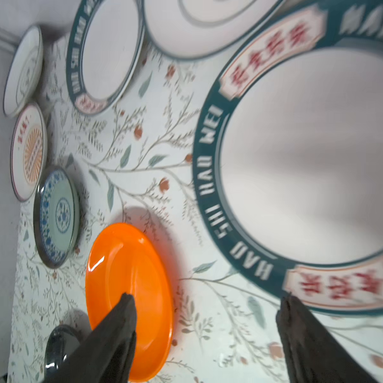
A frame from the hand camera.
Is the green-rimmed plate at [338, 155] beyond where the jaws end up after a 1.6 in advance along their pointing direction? yes
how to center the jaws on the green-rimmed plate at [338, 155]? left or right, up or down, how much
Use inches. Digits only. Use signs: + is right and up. [+3.3, +1.6]
